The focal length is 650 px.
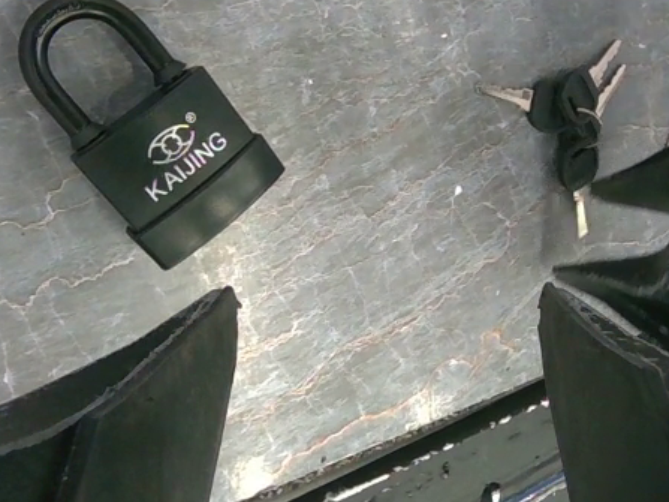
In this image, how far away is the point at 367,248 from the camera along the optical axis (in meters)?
0.297

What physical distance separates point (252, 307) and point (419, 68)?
0.128 m

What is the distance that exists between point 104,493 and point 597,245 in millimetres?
346

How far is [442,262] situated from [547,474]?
0.180 metres

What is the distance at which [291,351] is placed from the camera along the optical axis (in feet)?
0.959

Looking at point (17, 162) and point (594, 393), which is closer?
point (594, 393)

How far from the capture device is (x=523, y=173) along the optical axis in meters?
0.331

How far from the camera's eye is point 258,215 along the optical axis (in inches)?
10.52

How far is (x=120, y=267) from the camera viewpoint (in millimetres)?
247

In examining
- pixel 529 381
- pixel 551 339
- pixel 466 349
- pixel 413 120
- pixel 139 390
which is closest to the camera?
pixel 139 390

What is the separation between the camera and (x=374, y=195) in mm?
291

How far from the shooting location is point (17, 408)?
8.7 cm

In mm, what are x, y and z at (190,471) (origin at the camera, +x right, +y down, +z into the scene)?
(-25, 38, 117)

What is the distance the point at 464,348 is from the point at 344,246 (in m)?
0.099

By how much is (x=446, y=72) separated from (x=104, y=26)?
0.146m

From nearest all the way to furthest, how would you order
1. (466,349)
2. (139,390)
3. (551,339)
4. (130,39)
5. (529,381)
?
(139,390), (551,339), (130,39), (466,349), (529,381)

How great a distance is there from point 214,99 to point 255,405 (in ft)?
0.449

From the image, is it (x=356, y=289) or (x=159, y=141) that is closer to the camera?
(x=159, y=141)

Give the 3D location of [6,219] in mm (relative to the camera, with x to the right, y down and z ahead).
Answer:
(-108, -11, 226)

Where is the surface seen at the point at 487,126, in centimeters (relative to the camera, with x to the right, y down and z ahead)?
(7.5, -6.1, 31.2)

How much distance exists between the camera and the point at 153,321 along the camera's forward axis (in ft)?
0.850

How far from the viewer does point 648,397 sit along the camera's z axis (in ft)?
0.270

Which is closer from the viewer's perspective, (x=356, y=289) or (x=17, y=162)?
(x=17, y=162)
